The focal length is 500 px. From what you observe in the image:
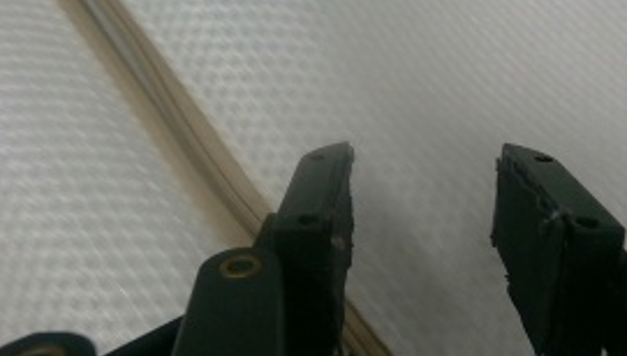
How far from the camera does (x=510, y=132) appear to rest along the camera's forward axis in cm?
13.9

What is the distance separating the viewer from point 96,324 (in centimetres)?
12.0

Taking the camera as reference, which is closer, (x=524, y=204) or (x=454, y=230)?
(x=524, y=204)

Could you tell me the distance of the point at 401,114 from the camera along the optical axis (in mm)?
142

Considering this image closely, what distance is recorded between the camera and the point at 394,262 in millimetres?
127

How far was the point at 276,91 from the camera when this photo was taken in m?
0.142

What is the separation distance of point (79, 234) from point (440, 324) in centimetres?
9.2

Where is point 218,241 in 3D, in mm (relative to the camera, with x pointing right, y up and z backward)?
(-23, -16, -131)

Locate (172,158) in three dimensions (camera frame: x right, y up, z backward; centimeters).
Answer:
(-3.7, 0.5, -14.0)

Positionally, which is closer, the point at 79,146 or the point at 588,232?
the point at 588,232

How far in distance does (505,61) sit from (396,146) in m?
0.046

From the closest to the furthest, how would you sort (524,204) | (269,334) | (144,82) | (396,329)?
(269,334)
(524,204)
(396,329)
(144,82)

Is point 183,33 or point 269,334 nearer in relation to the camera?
point 269,334

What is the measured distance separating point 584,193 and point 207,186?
93 mm

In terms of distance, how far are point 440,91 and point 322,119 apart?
0.119ft

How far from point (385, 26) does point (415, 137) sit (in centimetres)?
3.8

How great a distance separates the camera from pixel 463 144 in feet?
0.454

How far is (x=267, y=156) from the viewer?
13.6 centimetres

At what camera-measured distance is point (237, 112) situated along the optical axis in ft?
0.458

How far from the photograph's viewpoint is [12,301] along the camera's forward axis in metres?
0.129

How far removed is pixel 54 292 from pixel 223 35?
0.258 ft

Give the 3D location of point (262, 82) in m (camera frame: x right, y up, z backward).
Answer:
(-0.014, 0.027, -0.142)

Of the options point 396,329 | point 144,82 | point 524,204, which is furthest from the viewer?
point 144,82
